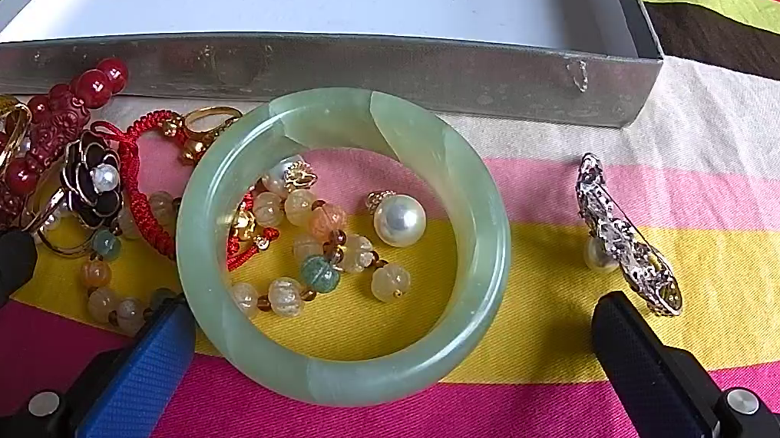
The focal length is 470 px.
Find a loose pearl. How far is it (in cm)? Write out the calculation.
Location: (398, 219)
Endpoints: (372, 220), (426, 220)
Size in the image = 426 - 372 = 54 px
Real size ~ 1.4 cm
Depth = focal length * real size / size in the image = 470 * 1.4 / 54 = 12.2 cm
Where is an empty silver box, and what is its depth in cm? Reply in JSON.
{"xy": [254, 68], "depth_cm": 14.5}
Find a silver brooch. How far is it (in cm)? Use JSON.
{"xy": [626, 241], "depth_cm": 11.1}
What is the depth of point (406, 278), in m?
0.12
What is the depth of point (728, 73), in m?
0.17
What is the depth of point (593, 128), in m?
0.15
